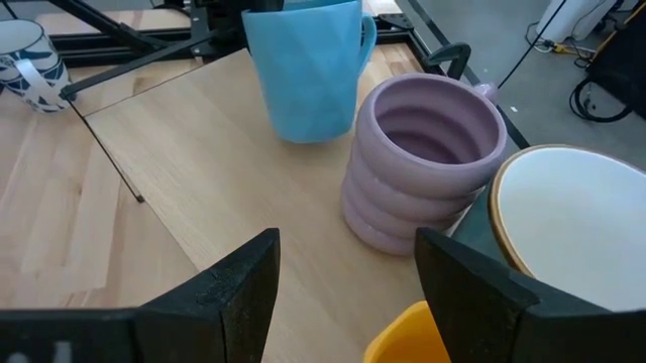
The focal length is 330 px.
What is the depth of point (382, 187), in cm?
19.3
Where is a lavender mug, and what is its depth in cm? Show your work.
Position in the image: (429, 141)
Edge pixels: (404, 254), (443, 77)
Size in pixels = √((443 − 404)² + (254 − 77)²) = 181 px
Physical size ≈ 12.2 cm
Distance = focal length × physical size / size in pixels = 330 × 12.2 / 181 = 22.2 cm
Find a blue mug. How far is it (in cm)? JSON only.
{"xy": [293, 56], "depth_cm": 22.9}
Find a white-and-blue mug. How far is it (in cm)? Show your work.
Position in the image: (34, 76)
Edge pixels: (35, 22), (35, 109)
Size in pixels = 109 − 22 = 87 px
Physical size ≈ 11.9 cm
Distance = focal length × physical size / size in pixels = 330 × 11.9 / 87 = 45.1 cm
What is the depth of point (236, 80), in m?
0.355
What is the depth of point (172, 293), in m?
0.064
